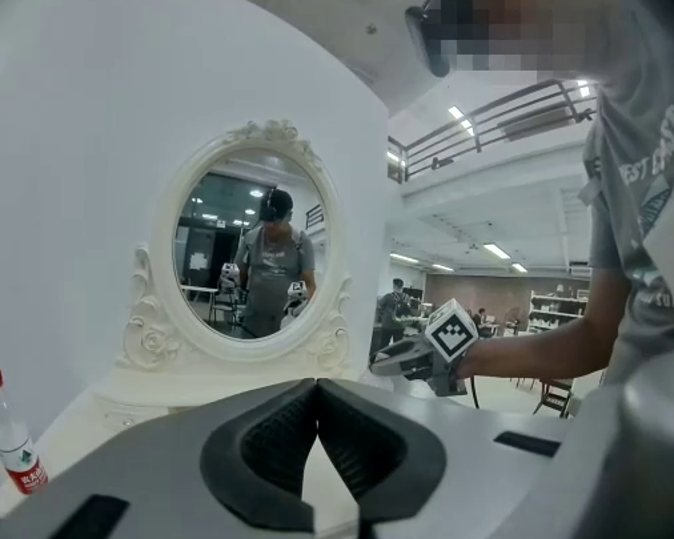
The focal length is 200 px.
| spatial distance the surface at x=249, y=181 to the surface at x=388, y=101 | 4.5 metres |
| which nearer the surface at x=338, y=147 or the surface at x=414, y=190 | The surface at x=338, y=147 |
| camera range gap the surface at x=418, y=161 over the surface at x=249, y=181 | 2.5 metres |
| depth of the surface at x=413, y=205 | 2.9 metres |
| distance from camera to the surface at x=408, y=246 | 4.5 metres |
